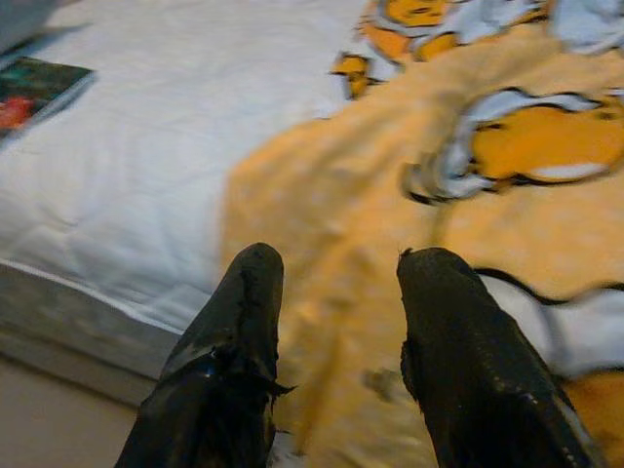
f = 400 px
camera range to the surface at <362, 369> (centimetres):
28.1
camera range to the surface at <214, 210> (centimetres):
37.2
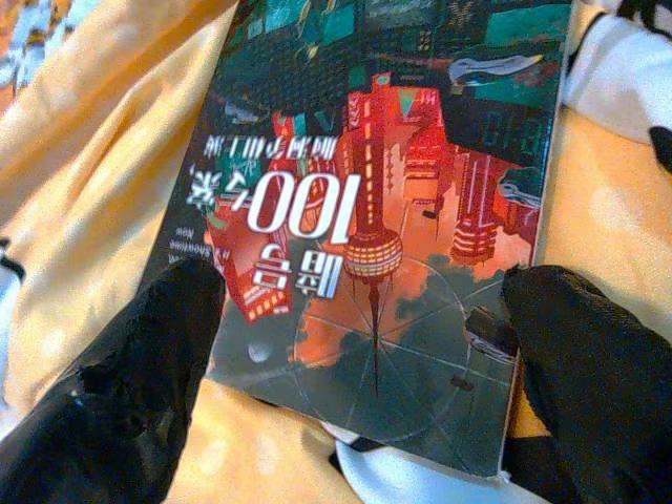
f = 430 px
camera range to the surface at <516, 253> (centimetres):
11.0
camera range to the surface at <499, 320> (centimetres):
10.8
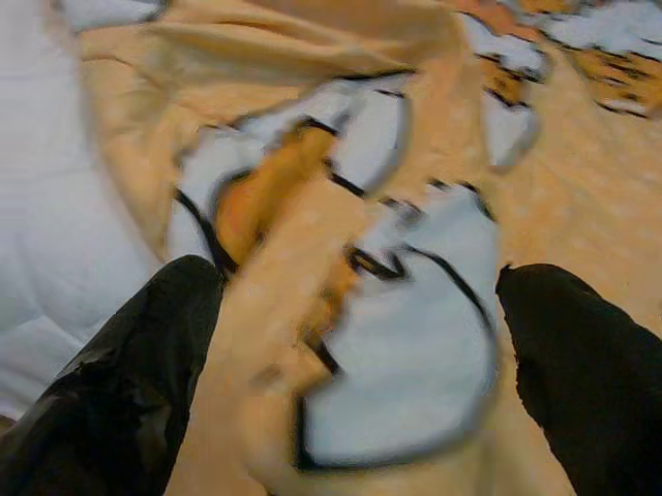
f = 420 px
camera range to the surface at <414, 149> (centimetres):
27.9
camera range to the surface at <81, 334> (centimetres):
25.6
